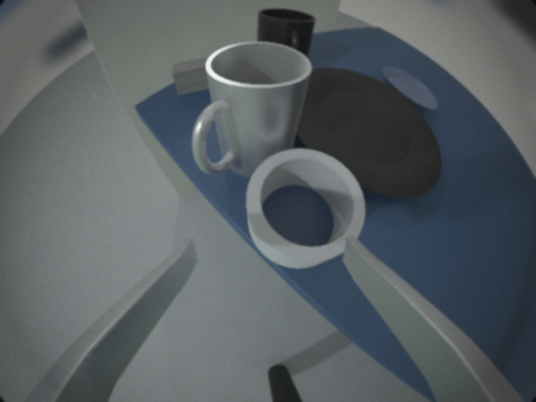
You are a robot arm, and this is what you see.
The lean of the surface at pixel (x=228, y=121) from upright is 0°.
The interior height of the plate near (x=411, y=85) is 14 mm.
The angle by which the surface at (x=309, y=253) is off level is 0°.
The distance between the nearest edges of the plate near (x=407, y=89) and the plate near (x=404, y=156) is 12 mm.
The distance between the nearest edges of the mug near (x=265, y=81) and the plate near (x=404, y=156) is 4 mm.
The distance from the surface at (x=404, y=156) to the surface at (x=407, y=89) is 233 mm.
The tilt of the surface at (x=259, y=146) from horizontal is 90°.
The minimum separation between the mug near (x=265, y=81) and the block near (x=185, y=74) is 102 mm.
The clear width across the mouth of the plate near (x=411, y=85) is 136 mm.
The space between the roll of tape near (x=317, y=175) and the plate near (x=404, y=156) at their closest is 12 mm.
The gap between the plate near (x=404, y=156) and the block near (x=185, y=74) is 107 mm.
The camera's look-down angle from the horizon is 65°.
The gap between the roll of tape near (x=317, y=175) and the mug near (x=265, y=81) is 7 mm.
